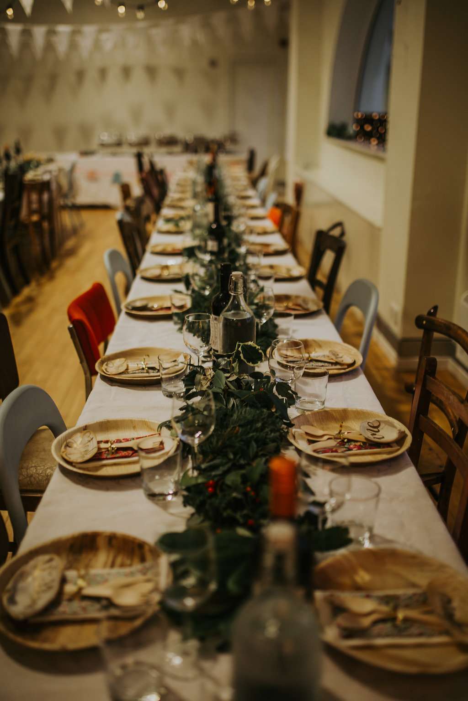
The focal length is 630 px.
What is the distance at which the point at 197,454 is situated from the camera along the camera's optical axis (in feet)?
4.19

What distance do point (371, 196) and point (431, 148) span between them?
235 centimetres

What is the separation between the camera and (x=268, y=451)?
49.2 inches

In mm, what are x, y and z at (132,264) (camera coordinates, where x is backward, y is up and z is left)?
(-3805, 527, 616)

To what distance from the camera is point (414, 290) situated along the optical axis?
150 inches

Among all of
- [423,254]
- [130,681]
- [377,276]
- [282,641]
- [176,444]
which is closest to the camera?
[282,641]

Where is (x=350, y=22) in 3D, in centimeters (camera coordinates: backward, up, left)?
(-697, 366, -130)

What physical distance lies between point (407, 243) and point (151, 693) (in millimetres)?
3302

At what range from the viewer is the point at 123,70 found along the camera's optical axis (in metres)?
12.0

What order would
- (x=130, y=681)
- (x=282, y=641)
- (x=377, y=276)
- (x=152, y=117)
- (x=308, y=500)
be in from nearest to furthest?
(x=282, y=641) → (x=130, y=681) → (x=308, y=500) → (x=377, y=276) → (x=152, y=117)

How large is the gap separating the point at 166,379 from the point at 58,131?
11994 mm

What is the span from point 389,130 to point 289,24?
921 cm

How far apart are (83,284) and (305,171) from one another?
364cm

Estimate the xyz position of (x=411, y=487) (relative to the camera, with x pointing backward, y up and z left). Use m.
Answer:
(-1.31, -0.29, -0.37)

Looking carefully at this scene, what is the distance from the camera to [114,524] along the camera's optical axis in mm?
1200

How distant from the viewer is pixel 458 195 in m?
3.60

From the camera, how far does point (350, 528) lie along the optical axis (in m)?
1.08

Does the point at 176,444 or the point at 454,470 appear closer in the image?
the point at 176,444

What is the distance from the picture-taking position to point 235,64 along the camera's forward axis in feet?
40.1

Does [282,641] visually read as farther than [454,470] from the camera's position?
No

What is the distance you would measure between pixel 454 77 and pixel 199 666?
3.43m

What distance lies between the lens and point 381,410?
1.69 m
